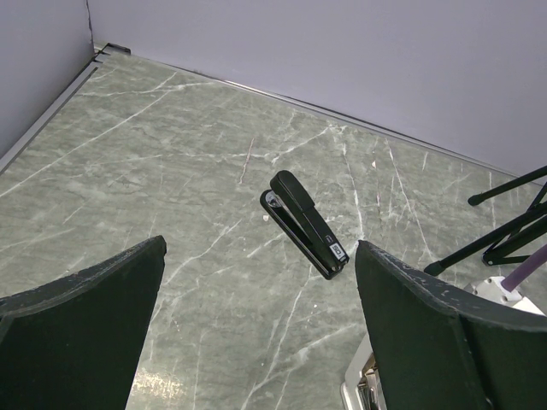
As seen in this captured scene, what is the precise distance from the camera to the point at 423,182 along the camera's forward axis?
2.008 ft

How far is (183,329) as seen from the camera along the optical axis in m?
0.350

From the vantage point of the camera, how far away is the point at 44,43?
0.480 metres

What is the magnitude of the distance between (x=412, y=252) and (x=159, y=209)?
369 mm

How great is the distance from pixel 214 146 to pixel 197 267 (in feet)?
0.686

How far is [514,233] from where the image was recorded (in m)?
0.491

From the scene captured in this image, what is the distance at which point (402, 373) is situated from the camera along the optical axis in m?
0.094

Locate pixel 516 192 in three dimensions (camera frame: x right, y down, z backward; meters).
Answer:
(0.499, -0.030, -0.676)

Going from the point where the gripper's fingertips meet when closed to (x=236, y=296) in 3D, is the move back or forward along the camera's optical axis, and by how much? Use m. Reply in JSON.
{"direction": "forward", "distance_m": 0.237}

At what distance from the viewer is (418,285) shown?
0.303 feet

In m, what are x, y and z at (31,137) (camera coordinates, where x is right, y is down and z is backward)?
(-0.323, -0.094, -0.443)

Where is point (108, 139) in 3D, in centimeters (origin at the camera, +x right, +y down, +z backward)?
(-23.2, -9.6, -47.3)

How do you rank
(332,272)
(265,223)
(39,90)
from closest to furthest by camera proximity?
1. (332,272)
2. (265,223)
3. (39,90)

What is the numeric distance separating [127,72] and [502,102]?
2.242 ft

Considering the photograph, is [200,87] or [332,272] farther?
[200,87]

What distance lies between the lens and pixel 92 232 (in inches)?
15.15

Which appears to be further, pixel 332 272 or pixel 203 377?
pixel 332 272

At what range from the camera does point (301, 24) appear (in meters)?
0.557

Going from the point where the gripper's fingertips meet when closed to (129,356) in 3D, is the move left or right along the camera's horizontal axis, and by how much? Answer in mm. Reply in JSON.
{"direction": "left", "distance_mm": 43}

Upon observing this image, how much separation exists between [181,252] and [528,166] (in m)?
0.764

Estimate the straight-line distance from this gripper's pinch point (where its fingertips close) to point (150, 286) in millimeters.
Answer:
48

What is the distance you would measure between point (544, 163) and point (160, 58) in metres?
0.829

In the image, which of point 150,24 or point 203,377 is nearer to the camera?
point 203,377

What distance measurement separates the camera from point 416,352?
86 mm

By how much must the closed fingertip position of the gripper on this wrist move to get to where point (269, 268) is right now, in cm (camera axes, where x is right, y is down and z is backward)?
(0.3, 5.9, -27.1)

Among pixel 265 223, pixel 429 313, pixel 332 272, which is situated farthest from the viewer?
pixel 265 223
